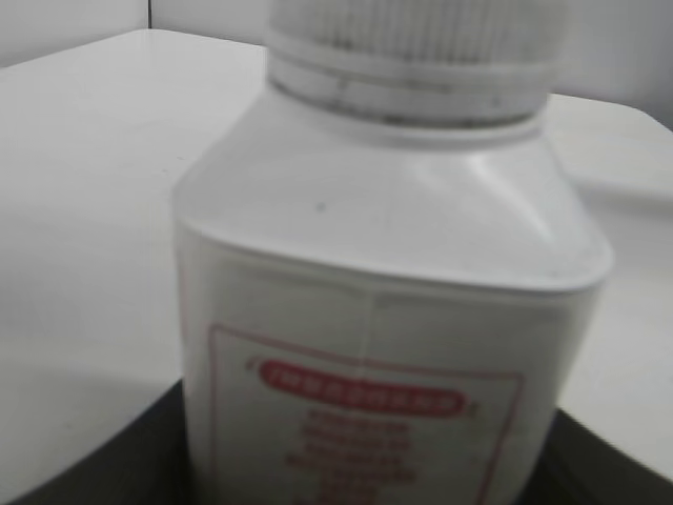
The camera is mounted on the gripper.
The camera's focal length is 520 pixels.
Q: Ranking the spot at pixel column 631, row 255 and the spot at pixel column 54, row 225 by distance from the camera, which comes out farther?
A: The spot at pixel column 631, row 255
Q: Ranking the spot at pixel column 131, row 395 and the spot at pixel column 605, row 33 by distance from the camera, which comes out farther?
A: The spot at pixel column 605, row 33
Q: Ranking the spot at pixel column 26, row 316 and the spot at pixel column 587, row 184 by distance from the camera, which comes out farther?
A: The spot at pixel column 587, row 184
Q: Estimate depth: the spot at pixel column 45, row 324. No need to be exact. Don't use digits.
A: Seventeen centimetres
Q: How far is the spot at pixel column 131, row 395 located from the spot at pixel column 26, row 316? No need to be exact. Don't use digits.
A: Five centimetres
